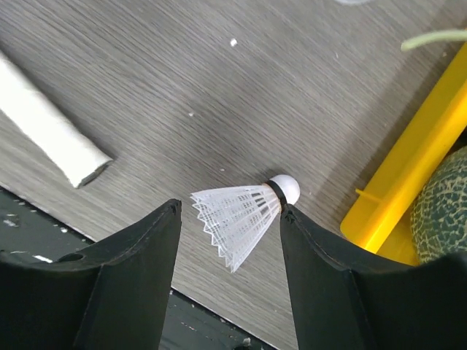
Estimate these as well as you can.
In a list sorted by decreasing x-coordinate, would an object exactly at the image centre come after or before the white tube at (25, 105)?
Answer:
before
Suppose the image were accidentally flipped top-to-bottom. On which side of centre would the white tube then be, left or right?
Answer:
left
